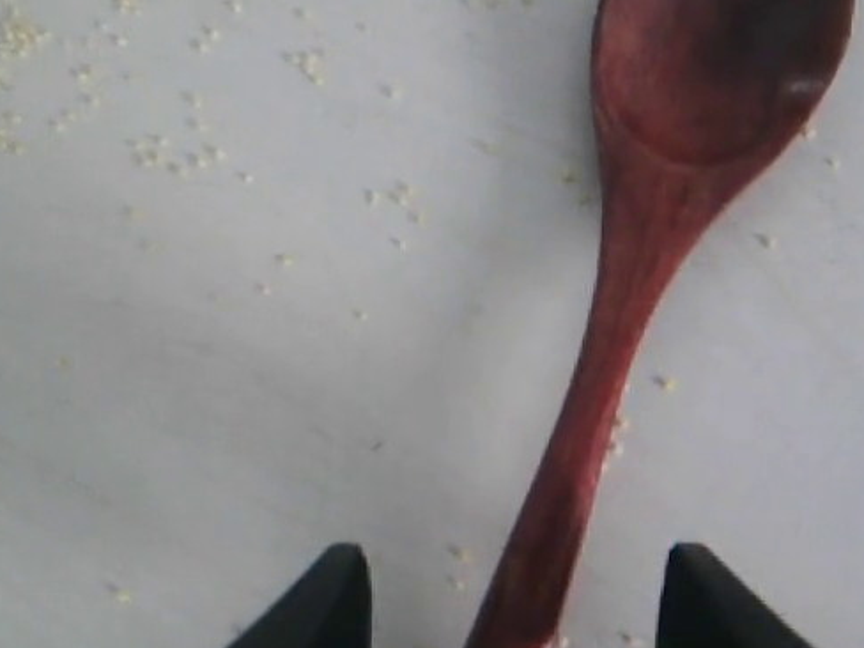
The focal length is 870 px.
Query: Moving forward 0.03 meters along where it's aimed, does the hand stay short of the slim dark reddish-brown wooden spoon? (yes/no)
Result: Yes
Query: Is the slim dark reddish-brown wooden spoon positioned to the left or right of the gripper in this frame?
Result: I'm going with right.
